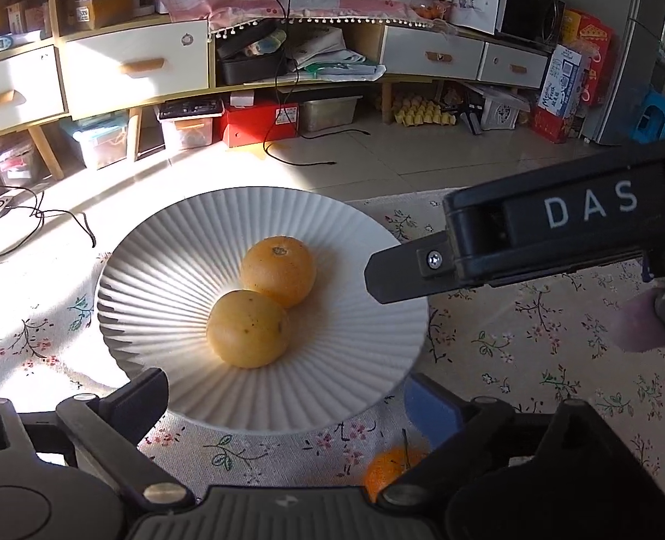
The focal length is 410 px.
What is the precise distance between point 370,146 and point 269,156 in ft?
1.08

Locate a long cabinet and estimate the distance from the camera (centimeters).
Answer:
(124,67), 80.9 centimeters

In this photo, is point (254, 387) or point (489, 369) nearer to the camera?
point (254, 387)

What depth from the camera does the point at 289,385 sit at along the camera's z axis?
217 millimetres

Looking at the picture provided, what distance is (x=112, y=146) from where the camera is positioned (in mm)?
968

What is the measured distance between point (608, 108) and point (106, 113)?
215.9 centimetres

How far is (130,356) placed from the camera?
0.20 meters

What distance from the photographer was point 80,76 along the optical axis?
0.76 m

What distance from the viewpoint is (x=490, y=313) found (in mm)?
308

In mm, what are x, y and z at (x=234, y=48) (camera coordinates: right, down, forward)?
(-239, -578, 926)

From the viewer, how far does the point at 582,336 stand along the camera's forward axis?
0.30 metres

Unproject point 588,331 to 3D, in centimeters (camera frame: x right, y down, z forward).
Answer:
(23.0, 5.2, 30.8)

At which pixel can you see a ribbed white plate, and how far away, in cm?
(168, 257), 27.1 cm

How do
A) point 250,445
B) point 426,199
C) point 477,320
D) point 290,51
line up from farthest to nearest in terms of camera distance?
point 290,51, point 426,199, point 477,320, point 250,445

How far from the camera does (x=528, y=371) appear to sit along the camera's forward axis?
268mm

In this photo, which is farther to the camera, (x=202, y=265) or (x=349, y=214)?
(x=349, y=214)

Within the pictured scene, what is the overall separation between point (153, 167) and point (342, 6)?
28.35 inches

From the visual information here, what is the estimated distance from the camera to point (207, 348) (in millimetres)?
235

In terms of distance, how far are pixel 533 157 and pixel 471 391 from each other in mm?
1492
